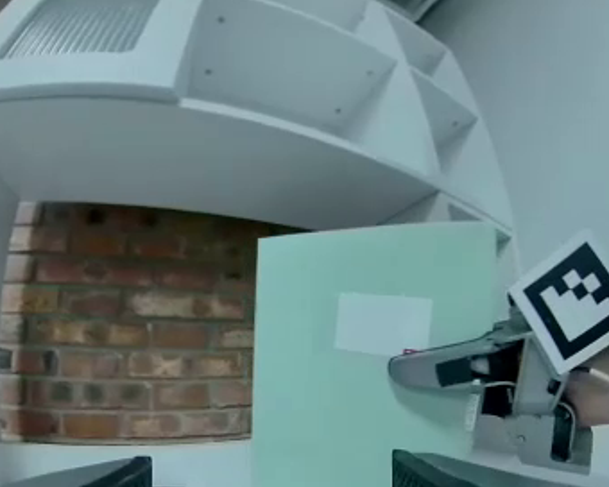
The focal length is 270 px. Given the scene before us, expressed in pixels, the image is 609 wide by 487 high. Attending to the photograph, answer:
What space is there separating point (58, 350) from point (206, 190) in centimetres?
39.5

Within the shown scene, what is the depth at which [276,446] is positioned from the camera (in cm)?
23.0

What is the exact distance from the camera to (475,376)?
0.163 metres

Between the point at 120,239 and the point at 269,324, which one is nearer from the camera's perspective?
the point at 269,324

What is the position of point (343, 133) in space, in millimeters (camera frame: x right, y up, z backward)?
(101, 287, -722)

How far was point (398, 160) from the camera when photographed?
0.535 metres

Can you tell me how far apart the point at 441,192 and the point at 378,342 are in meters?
0.331

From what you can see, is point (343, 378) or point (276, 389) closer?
point (343, 378)

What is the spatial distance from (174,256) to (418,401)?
484mm

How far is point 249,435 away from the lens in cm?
43.7

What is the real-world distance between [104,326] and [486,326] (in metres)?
0.553

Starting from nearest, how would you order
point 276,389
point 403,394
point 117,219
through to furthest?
point 403,394, point 276,389, point 117,219

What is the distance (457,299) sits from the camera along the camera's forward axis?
200 millimetres

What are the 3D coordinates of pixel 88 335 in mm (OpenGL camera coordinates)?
(-390, -145, -379)

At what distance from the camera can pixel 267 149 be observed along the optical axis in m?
0.362

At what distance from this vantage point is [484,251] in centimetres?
19.9

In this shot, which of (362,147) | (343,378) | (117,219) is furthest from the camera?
(117,219)

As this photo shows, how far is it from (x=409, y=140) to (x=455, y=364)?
0.452 meters

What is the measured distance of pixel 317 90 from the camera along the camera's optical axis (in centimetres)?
63.4

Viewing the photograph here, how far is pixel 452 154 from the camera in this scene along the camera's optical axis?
74.2 centimetres

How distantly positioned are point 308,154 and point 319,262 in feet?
0.587

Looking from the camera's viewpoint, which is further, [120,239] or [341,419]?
[120,239]

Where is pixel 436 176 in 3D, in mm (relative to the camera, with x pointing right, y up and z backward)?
(219, 119, -456)
